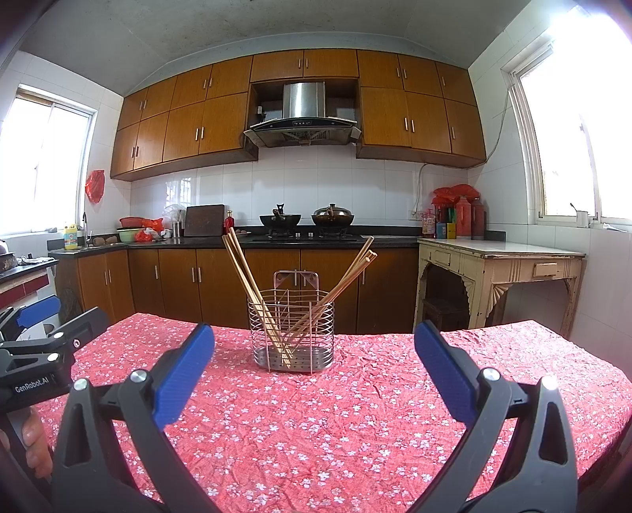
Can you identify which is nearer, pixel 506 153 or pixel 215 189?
pixel 506 153

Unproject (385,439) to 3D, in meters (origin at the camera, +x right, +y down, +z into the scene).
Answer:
(0.087, 0.225, 0.228)

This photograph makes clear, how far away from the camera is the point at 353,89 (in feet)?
5.691

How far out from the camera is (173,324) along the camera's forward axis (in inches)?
21.35

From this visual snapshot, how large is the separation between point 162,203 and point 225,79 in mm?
1389

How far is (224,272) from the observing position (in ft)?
5.197

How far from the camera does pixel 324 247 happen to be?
1.534 meters

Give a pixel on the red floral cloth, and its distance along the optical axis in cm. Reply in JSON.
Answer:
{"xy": [336, 410], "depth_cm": 29.2}

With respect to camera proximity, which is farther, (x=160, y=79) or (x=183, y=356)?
(x=160, y=79)

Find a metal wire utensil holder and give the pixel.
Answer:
[291, 330]

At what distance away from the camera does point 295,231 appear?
72.33 inches

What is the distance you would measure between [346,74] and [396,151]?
2.516 ft

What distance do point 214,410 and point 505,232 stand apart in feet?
6.619

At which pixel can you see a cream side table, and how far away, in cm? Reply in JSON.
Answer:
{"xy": [502, 264], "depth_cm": 69.7}

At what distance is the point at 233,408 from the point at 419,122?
6.658 feet

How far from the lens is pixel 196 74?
5.188 feet

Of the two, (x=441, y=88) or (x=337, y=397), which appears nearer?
(x=337, y=397)

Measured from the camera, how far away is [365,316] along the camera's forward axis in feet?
5.201

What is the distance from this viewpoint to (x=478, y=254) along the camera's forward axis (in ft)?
2.417

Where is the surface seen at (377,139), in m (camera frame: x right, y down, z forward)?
(0.457, -0.875, 1.603)

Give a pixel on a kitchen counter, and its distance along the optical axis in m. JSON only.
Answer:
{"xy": [316, 242], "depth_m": 1.557}
